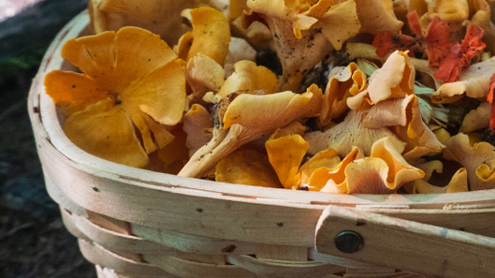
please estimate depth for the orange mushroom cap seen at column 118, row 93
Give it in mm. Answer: 374 mm.
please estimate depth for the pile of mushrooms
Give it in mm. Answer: 340 mm.
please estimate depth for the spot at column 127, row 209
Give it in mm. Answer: 304 mm.
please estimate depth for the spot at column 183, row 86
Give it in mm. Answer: 355 mm.
